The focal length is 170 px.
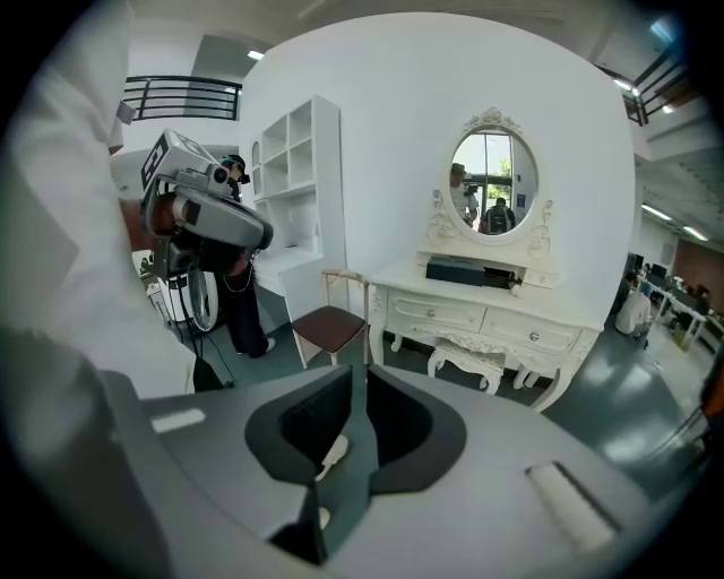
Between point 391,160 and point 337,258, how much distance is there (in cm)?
84.8

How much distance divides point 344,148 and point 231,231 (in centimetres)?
145.6

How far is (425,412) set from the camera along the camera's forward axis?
62 millimetres

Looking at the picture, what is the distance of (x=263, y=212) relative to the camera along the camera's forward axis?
1.551 metres

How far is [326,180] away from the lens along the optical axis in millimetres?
1129

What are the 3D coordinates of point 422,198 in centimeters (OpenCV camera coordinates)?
(37.7, -55.4, 96.8)

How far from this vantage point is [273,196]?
1403 mm

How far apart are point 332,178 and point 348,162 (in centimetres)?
19.1

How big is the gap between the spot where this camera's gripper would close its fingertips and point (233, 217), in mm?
149

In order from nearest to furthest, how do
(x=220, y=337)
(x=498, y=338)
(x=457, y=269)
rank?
1. (x=498, y=338)
2. (x=457, y=269)
3. (x=220, y=337)

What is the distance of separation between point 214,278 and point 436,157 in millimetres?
1683

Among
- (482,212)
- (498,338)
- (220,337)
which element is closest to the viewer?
(498,338)

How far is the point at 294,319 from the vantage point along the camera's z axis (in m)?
1.150

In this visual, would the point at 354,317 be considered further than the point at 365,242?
No

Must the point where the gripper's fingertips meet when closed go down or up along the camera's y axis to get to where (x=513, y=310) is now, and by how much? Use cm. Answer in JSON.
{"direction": "down", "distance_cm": 3.5}

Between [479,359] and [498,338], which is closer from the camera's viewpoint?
[498,338]

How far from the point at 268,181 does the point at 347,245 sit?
1.042m

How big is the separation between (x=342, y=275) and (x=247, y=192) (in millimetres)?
1681

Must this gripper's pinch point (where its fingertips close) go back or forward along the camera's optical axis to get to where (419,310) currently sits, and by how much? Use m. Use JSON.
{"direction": "forward", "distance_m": 0.631}

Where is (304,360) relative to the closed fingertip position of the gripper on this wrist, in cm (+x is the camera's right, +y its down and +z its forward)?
(-44.7, 52.9, 115.4)

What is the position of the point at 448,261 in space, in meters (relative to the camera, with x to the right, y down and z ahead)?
(0.427, -0.124, 0.788)

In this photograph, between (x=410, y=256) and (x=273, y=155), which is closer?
(x=410, y=256)

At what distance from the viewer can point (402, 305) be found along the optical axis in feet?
2.527

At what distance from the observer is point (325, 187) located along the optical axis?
1137 millimetres

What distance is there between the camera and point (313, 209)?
4.806 ft

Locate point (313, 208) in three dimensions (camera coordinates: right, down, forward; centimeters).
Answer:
(-44.2, -71.9, 145.9)

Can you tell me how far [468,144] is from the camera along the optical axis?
0.697 m
